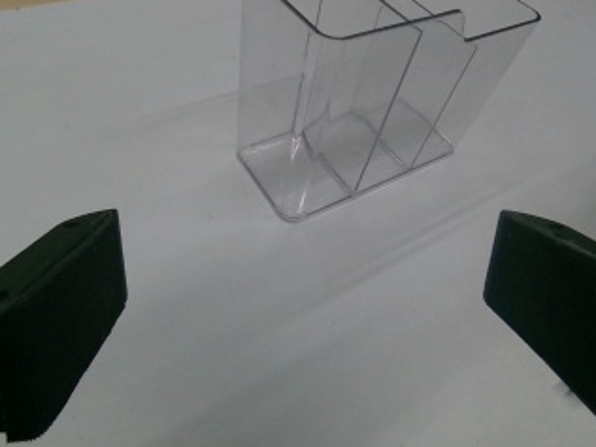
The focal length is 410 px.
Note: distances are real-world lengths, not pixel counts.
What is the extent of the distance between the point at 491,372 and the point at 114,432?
15.5 centimetres

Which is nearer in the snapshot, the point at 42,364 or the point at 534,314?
the point at 42,364

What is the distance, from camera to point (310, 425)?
0.512 ft

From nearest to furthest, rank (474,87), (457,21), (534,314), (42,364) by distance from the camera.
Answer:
(42,364) → (534,314) → (457,21) → (474,87)

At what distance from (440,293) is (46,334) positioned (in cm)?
17.4

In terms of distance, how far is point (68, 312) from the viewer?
0.232 ft

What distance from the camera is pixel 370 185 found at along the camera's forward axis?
8.90 inches

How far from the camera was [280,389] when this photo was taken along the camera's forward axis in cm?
16.2

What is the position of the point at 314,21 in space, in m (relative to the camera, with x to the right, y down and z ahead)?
(0.007, -0.095, 0.192)

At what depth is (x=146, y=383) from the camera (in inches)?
6.09

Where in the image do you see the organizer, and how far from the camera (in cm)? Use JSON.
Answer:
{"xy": [370, 102], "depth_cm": 16.3}

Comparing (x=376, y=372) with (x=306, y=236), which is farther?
(x=306, y=236)

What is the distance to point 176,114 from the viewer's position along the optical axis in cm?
24.3

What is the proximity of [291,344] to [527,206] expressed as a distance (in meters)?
0.163

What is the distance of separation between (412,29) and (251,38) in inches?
2.49

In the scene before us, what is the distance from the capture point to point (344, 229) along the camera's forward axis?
0.698 ft

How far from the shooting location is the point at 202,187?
0.214m

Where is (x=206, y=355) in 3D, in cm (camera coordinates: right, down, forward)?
(-3.7, 5.4, 16.5)
